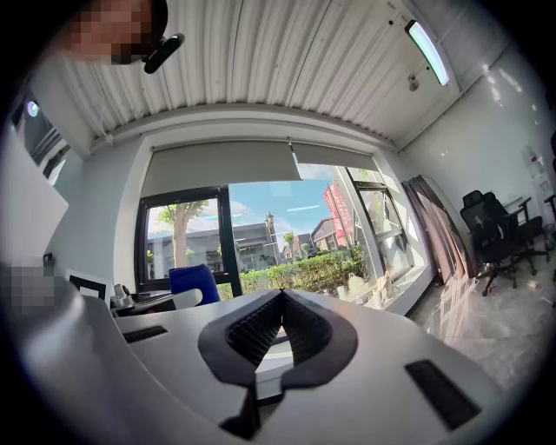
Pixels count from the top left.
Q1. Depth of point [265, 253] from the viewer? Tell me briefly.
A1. Around 123 cm.

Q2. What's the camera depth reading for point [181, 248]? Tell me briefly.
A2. Its depth is about 104 cm.

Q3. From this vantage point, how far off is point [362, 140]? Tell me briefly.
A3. I'd estimate 183 cm.

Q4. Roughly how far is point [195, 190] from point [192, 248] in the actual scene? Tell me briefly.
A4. Estimated: 56 cm.

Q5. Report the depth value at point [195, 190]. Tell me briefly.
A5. Maybe 116 cm.

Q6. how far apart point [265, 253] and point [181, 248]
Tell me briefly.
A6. Roughly 80 cm in a straight line.

